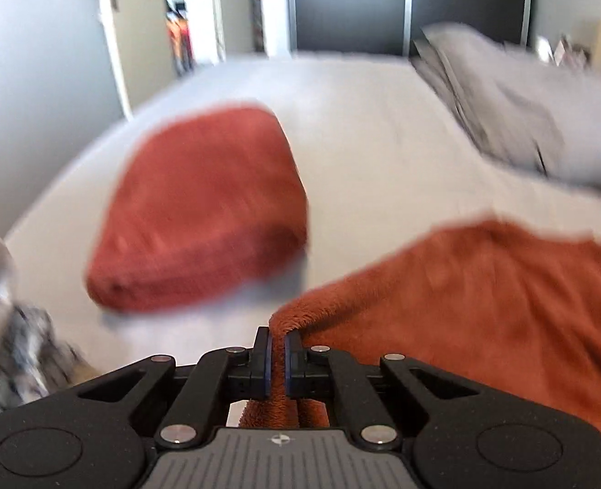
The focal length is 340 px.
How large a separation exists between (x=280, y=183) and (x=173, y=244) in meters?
0.12

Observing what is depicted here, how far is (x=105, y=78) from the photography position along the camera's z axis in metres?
1.47

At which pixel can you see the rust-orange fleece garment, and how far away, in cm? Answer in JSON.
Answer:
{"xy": [484, 313], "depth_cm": 29.7}

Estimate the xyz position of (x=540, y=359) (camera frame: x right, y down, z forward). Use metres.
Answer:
(0.235, 0.109, 0.259)

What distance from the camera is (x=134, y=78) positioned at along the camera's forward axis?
1.67m

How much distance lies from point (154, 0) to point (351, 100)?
1830 millimetres

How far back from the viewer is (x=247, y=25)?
10.451 feet

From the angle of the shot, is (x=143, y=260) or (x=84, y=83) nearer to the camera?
(x=143, y=260)

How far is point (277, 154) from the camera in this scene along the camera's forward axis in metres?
0.36

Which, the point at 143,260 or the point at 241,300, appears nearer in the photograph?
the point at 143,260

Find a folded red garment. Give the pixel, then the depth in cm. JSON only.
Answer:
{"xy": [205, 212], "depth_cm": 29.7}

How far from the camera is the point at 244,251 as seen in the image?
0.29m

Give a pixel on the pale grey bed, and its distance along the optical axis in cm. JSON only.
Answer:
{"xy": [370, 139], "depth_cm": 63.5}

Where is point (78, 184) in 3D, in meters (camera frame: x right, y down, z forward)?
(-0.407, -0.113, 0.533)

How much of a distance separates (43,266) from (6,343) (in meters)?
0.26

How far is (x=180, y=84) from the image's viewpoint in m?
1.01

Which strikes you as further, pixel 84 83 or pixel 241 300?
pixel 84 83

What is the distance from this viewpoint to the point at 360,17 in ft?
6.17

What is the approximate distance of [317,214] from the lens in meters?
0.45

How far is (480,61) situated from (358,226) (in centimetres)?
76.7
